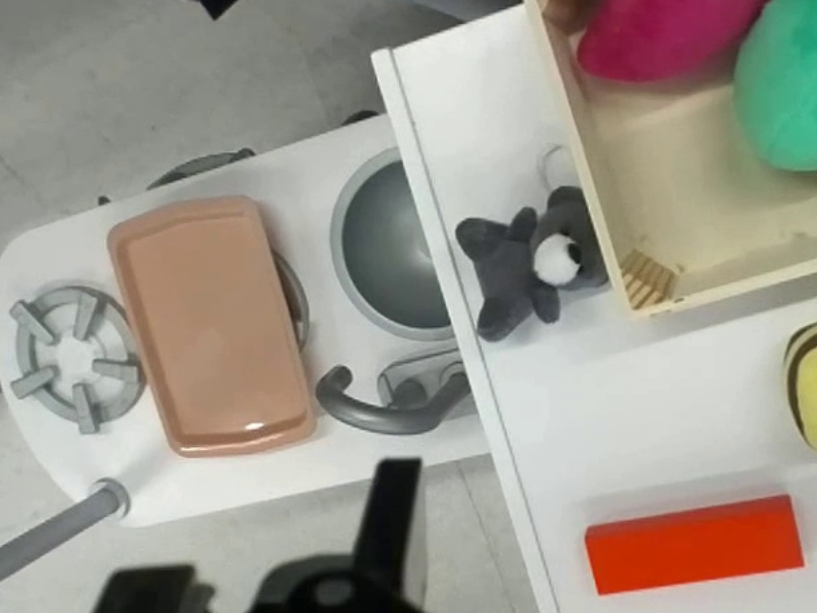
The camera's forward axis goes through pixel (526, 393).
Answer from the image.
**Question:** What is the position of the magenta soft toy in inches, measured from the camera along the axes x right, y down, z forward?
**Answer:** (2.1, -5.2, 13.2)

**Question:** Taking the camera as the origin, where is the grey plush animal? Express it as x, y, z in inches along x right, y down, z forward.
**Answer:** (-0.2, -1.9, 15.8)

